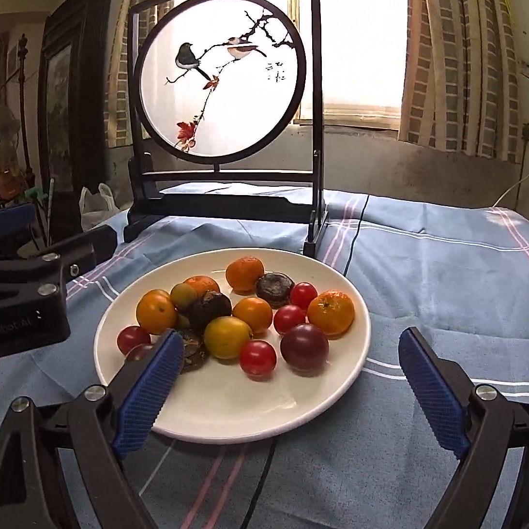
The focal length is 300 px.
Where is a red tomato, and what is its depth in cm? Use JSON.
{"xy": [256, 356], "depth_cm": 22.0}
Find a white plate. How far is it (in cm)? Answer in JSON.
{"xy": [213, 404], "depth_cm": 20.2}
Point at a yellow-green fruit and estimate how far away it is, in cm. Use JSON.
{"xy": [227, 335], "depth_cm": 23.3}
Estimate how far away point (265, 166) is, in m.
1.190
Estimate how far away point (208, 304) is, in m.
0.252
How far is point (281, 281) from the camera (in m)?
0.316
